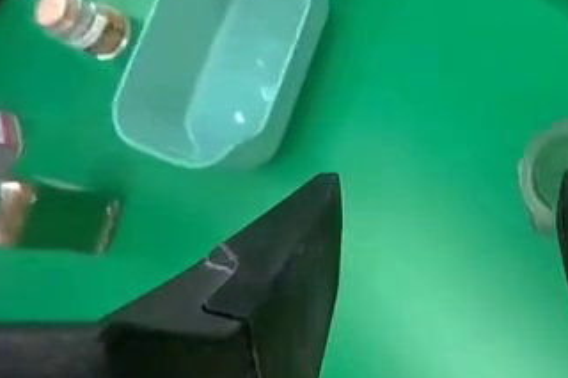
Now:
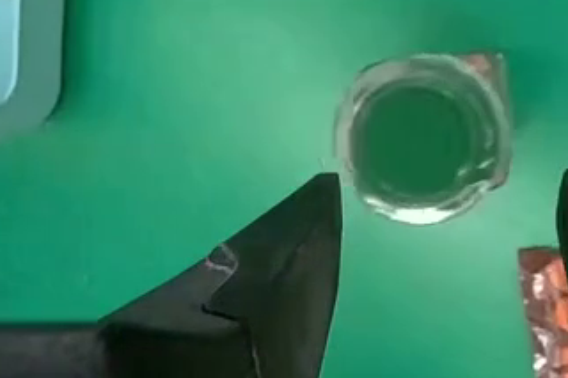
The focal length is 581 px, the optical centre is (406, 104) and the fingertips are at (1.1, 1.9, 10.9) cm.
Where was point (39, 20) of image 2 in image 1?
[289, 90]
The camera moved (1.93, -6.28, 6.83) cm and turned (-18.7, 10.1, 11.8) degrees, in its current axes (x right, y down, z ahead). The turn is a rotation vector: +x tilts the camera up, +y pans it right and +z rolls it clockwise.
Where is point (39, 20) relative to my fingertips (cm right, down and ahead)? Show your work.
Match in image 1: (289, 90)
Lens distortion: small
Corrected for the turn = (289, 90) rotated by (18.7, -10.1, -11.8) degrees = (145, -74)
Shift in x = 145 - 39 = 106 px
Pixels from centre = 145 - 406 = -261 px
Depth = (focal length · move right - pixels from centre · move ahead) / shift = (581 · 1.93 - (-261) · 6.83) / 106 = (1121.33 - (-1782.63)) / 106 = 2903.96 / 106 = 27.4 cm
Right of the camera ≈ -17.5 cm
Down from the camera ≈ -4.0 cm
Offset = (right, down, depth) - fingertips = (-17.5, -4.0, 27.4) - (1.1, 1.9, 10.9) = (-18.6, -5.9, 16.5) cm
Would closing now pinch that exact spot? no
